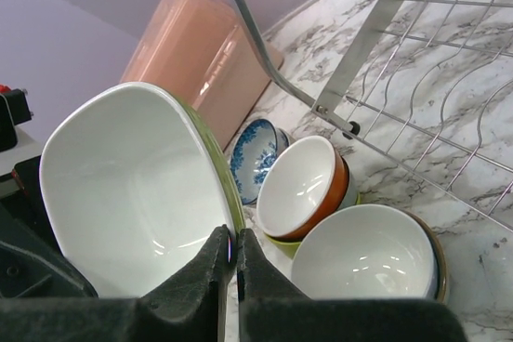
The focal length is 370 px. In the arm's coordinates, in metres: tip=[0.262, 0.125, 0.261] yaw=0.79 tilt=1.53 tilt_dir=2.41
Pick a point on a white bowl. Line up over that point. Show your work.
White bowl: at (367, 251)
Where the gripper would land: (501, 331)
Offset right in the picture ~ -0.060 m
Offset up in the picture ~ 0.073 m
Picture right, in the arm's axes = (cos(yaw), sin(yaw)) = (cos(0.79), sin(0.79)) = (0.704, 0.710)
Picture up, in the arm's axes = (-sin(yaw), cos(yaw)) = (-0.710, 0.704)
Move = offset right * picture right + offset up * picture up = -0.060 * (0.704, 0.710) + 0.073 * (-0.710, 0.704) = (-0.094, 0.009) m
Goal = tip + move = (0.262, 0.125) + (-0.094, 0.009) = (0.168, 0.134) m
Distance to move = sqrt((-0.094)**2 + 0.009**2) = 0.094 m
Lined up before the move (within 0.02 m)? 0.094 >= 0.02, so no
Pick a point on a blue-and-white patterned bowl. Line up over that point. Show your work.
Blue-and-white patterned bowl: at (260, 144)
Where the gripper would land: (501, 331)
Offset right in the picture ~ -0.192 m
Offset up in the picture ~ 0.295 m
Picture right, in the arm's axes = (cos(yaw), sin(yaw)) = (cos(0.79), sin(0.79)) = (0.704, 0.710)
Picture up, in the arm's axes = (-sin(yaw), cos(yaw)) = (-0.710, 0.704)
Move = offset right * picture right + offset up * picture up = -0.192 * (0.704, 0.710) + 0.295 * (-0.710, 0.704) = (-0.345, 0.071) m
Goal = tip + move = (0.262, 0.125) + (-0.345, 0.071) = (-0.083, 0.196) m
Distance to move = sqrt((-0.345)**2 + 0.071**2) = 0.352 m
Lined up before the move (within 0.02 m)? 0.352 >= 0.02, so no
